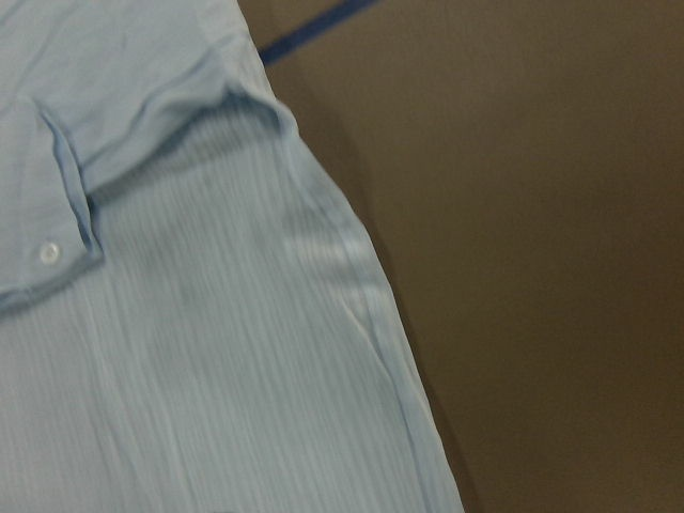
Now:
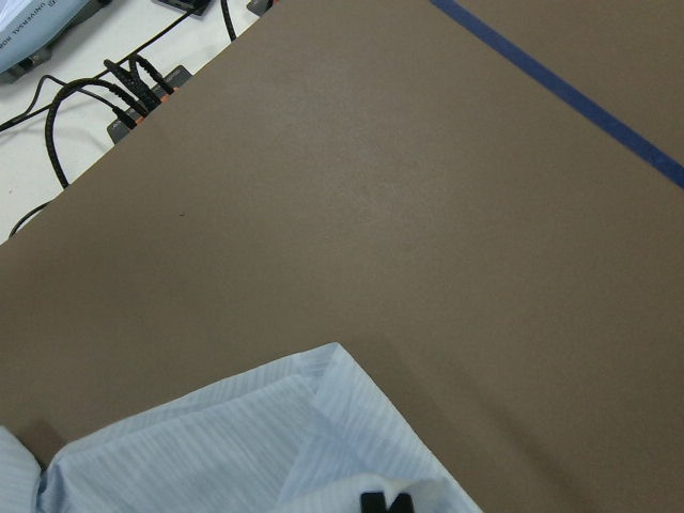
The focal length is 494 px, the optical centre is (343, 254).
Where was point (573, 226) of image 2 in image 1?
out of view
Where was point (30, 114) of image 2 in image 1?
out of view
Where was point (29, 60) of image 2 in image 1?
out of view
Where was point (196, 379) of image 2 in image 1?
out of view
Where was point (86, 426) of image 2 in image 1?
out of view
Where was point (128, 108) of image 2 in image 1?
out of view
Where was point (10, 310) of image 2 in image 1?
out of view
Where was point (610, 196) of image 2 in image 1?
out of view
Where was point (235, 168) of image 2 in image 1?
out of view
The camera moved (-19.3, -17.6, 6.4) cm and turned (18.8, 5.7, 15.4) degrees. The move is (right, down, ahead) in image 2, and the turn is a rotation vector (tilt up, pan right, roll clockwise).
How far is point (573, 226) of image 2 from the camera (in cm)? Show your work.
In image 1: out of view, so can't triangulate
Estimated depth ≈ 26.0 cm
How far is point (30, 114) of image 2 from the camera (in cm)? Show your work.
In image 1: out of view, so can't triangulate
Estimated depth ≈ 50.2 cm
